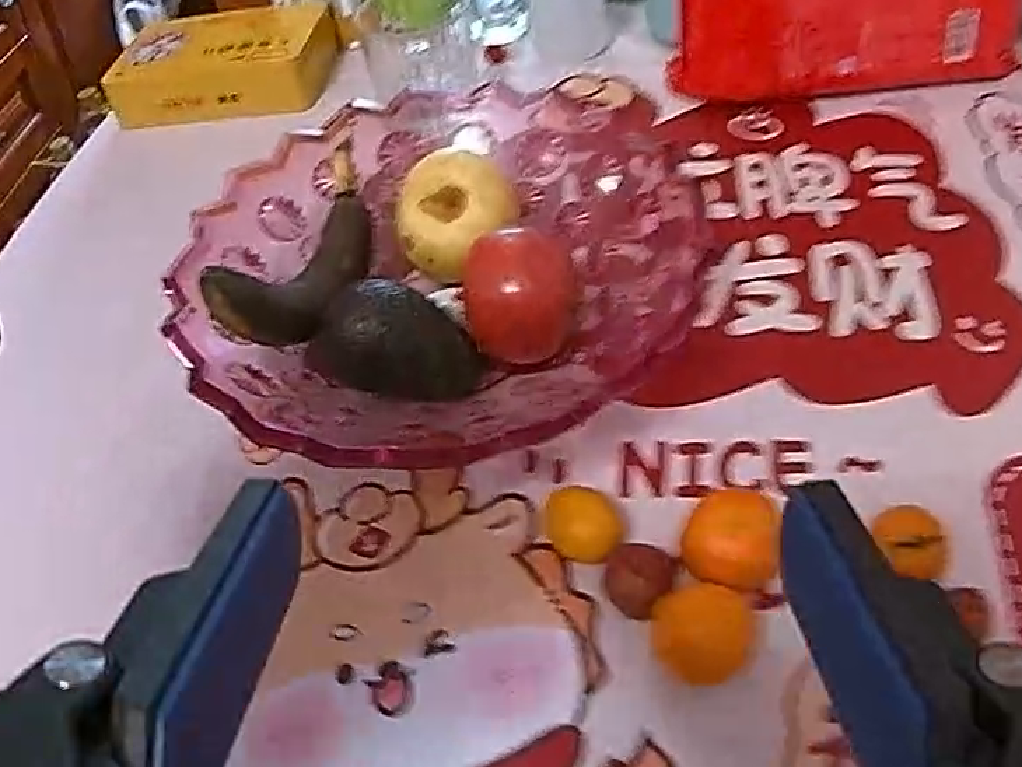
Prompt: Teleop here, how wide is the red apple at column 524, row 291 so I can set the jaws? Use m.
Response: 0.054 m

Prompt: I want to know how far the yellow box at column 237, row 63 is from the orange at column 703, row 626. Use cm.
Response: 52.7 cm

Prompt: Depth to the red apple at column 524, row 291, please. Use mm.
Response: 396 mm

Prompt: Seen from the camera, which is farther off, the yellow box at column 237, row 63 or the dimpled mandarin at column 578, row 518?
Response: the yellow box

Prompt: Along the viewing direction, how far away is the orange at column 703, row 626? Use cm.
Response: 29.8 cm

